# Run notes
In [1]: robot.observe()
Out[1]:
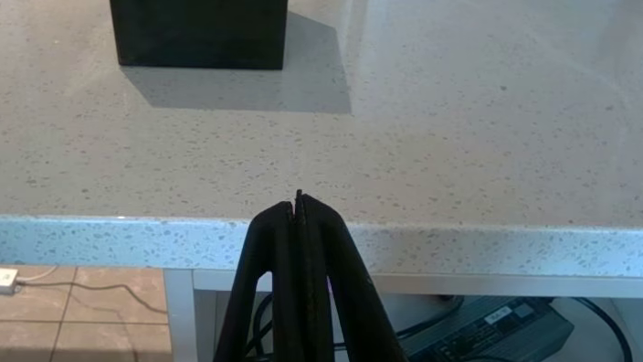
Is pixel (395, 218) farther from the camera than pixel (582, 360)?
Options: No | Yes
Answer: No
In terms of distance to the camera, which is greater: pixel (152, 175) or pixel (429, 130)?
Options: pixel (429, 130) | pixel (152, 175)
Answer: pixel (429, 130)
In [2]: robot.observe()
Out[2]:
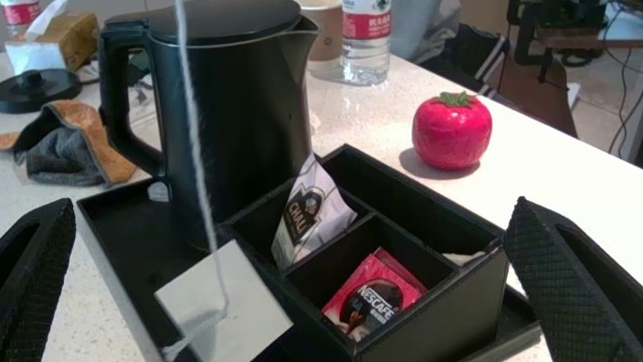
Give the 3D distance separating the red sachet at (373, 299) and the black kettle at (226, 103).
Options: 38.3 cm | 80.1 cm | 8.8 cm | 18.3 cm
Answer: 18.3 cm
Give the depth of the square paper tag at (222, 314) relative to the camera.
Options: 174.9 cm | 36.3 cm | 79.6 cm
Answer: 36.3 cm
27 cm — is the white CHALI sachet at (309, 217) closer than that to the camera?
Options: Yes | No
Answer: No
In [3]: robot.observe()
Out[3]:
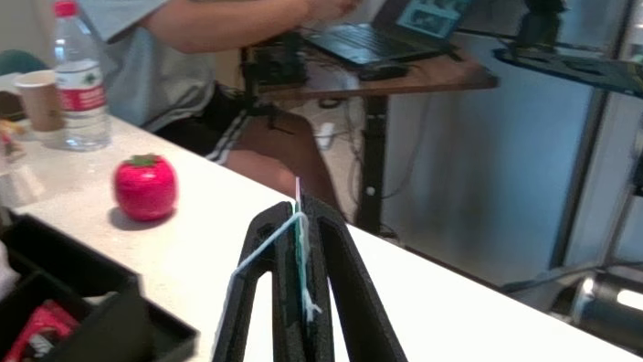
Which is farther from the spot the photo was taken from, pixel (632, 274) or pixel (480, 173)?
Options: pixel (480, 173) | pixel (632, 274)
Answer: pixel (480, 173)
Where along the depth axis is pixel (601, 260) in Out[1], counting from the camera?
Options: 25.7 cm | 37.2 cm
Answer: 37.2 cm
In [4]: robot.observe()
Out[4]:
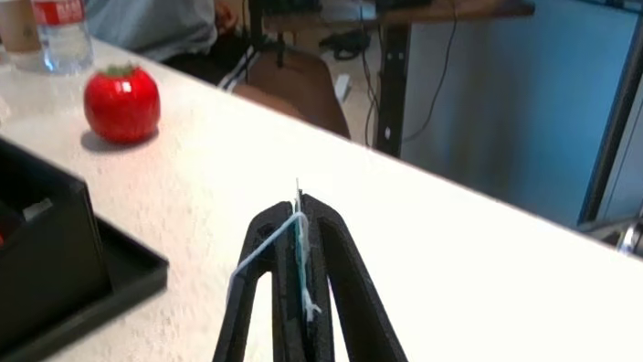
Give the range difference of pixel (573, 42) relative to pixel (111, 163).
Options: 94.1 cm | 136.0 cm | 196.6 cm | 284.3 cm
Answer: 94.1 cm
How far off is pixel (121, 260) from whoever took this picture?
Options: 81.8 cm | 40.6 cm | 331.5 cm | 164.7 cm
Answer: 40.6 cm
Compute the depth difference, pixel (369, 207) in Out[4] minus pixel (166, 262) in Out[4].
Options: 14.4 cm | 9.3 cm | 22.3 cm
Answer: 9.3 cm
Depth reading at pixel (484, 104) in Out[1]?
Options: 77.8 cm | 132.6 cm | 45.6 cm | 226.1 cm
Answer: 45.6 cm
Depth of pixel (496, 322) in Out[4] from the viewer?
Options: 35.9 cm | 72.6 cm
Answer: 35.9 cm
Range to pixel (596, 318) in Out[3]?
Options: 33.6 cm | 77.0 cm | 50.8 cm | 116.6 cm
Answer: 116.6 cm
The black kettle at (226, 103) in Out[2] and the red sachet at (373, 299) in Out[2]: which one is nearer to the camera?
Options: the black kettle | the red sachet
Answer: the red sachet
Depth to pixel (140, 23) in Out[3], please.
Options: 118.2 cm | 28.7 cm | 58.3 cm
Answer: 118.2 cm
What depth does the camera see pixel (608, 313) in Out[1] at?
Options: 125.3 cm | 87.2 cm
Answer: 87.2 cm
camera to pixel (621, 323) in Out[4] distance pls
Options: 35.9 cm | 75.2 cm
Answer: 35.9 cm
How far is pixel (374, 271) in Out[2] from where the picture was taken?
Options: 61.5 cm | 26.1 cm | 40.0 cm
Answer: 40.0 cm
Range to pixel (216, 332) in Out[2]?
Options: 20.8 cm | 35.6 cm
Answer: 35.6 cm
